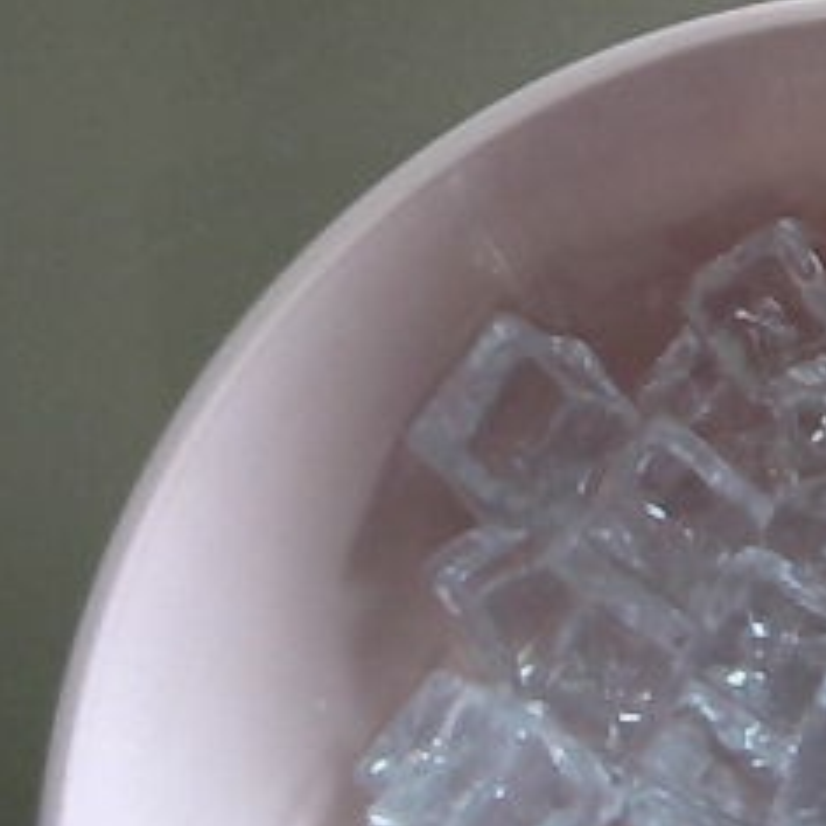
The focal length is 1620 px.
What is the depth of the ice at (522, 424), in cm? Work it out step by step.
Real size ≈ 2.9 cm
Edge pixels: (465, 499), (582, 346)
Size in pixels = √((582 − 465)² + (499 − 346)²) = 193 px
Distance from the camera = focal length × real size ÷ size in pixels = 1620 × 2.9 ÷ 193 = 24.3 cm
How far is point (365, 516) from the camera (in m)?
0.239
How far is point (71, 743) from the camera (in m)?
0.187
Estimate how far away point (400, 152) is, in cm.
29.5
